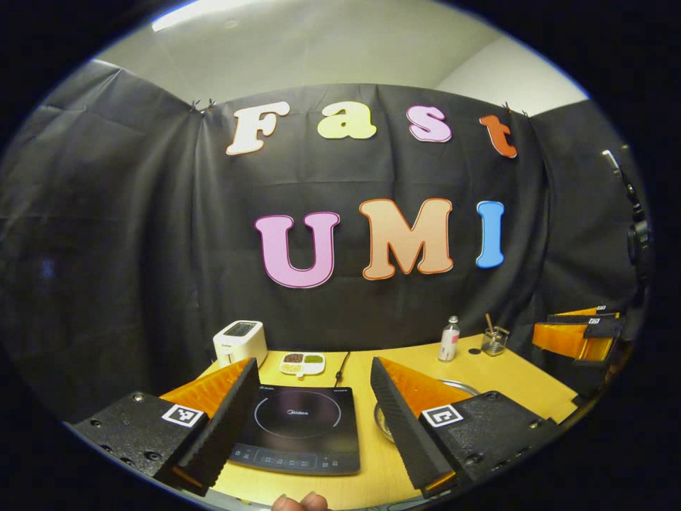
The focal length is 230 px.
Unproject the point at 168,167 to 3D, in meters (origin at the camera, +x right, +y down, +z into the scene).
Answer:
(-0.672, -0.413, 0.648)

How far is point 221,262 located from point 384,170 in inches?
27.90

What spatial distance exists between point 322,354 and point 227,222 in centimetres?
66.4

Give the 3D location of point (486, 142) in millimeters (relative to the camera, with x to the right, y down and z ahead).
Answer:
(663, -562, 725)

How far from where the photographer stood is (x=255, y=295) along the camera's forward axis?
78.5 cm

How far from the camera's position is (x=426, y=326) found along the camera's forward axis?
2.607 ft

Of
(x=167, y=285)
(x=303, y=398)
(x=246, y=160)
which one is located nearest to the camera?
(x=303, y=398)

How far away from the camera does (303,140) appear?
0.746 meters

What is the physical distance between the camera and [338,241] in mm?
762

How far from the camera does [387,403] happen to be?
0.100 m

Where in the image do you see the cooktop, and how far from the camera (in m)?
[296, 429], 0.330 m

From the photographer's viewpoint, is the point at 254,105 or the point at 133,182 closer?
the point at 133,182

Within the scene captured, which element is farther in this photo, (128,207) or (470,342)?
(470,342)

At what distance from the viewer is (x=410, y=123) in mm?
720

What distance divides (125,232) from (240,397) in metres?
0.761

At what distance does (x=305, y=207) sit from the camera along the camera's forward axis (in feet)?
2.482

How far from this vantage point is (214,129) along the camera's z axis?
0.749 metres

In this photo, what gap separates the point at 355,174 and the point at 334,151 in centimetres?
13.1
